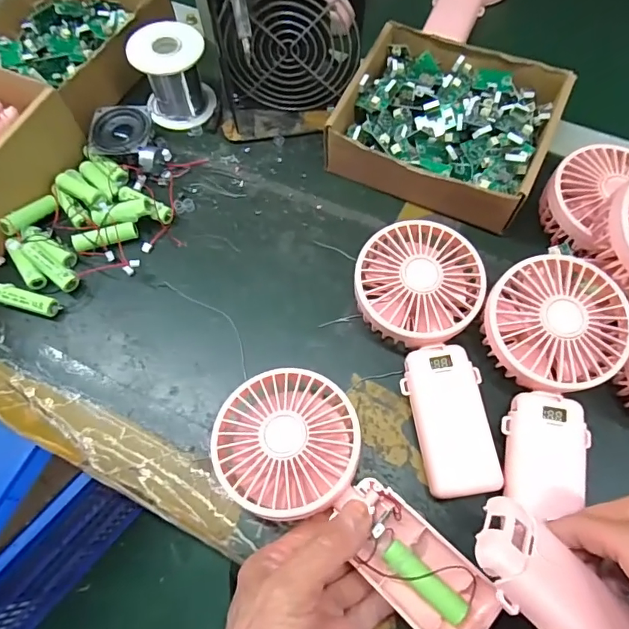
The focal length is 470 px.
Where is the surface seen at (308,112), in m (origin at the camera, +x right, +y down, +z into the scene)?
(-0.005, -0.188, 0.439)

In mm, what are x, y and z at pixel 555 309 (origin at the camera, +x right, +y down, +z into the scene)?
(153, -3, 302)

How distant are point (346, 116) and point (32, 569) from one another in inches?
32.07

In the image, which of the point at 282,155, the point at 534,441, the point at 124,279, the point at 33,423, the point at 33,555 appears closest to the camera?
the point at 534,441

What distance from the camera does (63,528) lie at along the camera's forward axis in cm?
77.9

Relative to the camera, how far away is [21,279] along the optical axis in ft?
1.223

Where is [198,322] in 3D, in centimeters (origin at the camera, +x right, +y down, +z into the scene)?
(-8.9, 0.6, 36.3)

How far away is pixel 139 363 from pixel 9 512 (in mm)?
480

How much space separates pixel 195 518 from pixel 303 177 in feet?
0.933

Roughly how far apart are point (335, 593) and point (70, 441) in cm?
20.1

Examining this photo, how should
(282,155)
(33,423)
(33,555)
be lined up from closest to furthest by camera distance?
(33,423) < (282,155) < (33,555)

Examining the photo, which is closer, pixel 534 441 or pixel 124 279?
pixel 534 441

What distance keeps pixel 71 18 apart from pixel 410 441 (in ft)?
1.638

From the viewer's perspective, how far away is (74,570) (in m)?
0.870

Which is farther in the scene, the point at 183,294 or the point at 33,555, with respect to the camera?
the point at 33,555

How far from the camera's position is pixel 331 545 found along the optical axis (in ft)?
0.785

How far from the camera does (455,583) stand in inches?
10.36

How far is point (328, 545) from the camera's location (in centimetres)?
24.0

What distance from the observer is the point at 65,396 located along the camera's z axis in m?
0.340

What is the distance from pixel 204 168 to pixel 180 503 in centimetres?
27.8

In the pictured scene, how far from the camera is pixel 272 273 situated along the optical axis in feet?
1.239

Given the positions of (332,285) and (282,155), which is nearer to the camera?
(332,285)

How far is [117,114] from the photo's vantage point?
41.6 centimetres
